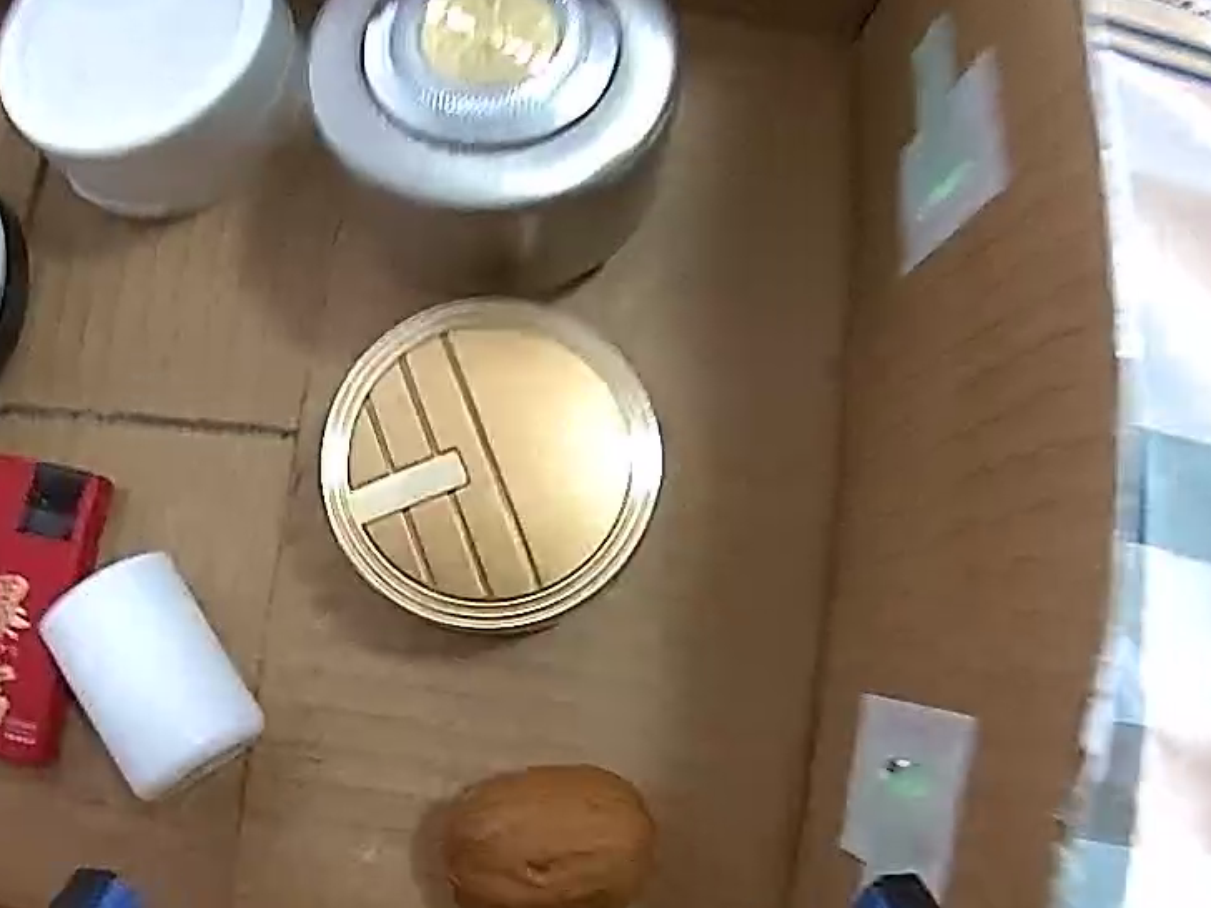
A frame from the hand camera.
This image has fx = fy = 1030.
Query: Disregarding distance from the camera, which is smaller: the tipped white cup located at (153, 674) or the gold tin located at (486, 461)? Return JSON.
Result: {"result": "tipped white cup"}
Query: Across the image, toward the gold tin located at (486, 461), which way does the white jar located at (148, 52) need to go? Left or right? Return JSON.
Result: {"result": "right"}
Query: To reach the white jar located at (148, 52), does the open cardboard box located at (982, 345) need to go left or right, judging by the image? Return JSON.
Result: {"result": "left"}
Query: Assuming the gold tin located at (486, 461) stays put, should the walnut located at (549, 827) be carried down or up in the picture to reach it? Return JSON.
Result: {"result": "up"}
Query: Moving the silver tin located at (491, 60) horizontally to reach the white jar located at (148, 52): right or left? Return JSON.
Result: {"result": "left"}
